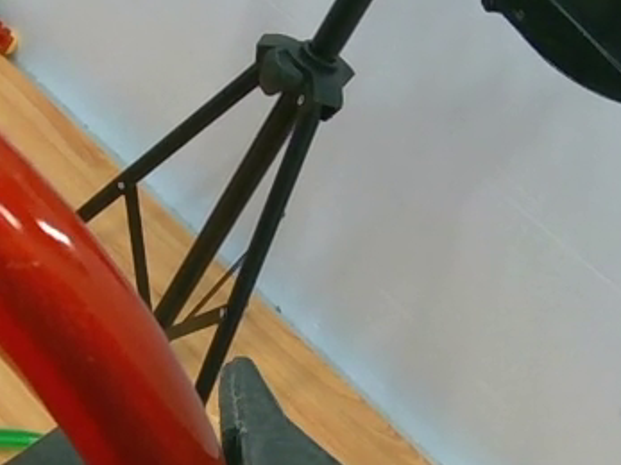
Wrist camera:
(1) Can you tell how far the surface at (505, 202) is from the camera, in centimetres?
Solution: 64.9 centimetres.
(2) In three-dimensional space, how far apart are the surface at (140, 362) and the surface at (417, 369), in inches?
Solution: 26.9 inches.
